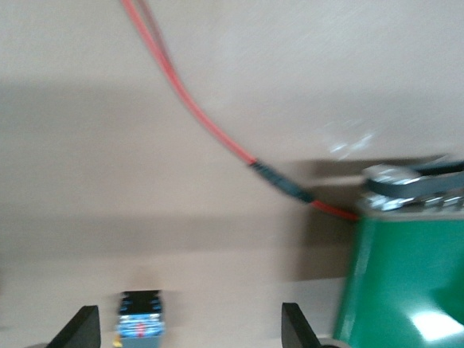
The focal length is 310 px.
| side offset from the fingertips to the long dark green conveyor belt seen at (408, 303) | Right by 6.1 inches |
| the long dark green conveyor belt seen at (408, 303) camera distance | 8.8 inches |
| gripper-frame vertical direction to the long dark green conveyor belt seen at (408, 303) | Down |
